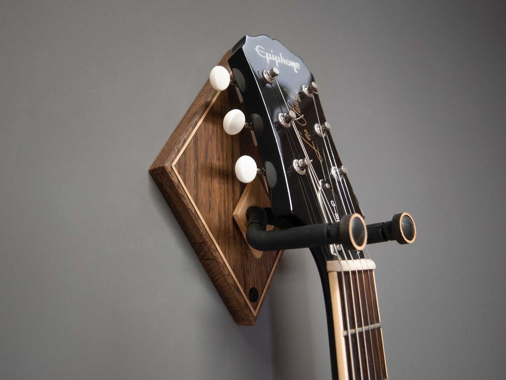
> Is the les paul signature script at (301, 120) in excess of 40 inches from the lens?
no
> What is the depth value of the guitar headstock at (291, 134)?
Approximately 14.3 inches.
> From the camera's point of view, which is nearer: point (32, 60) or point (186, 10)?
The nearer one is point (32, 60).
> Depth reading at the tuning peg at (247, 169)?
Close to 13.5 inches.
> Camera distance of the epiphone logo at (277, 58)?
Looks like 15.3 inches.
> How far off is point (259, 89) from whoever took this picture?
Somewhere near 13.8 inches.
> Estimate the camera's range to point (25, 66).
Depth: 12.6 inches.
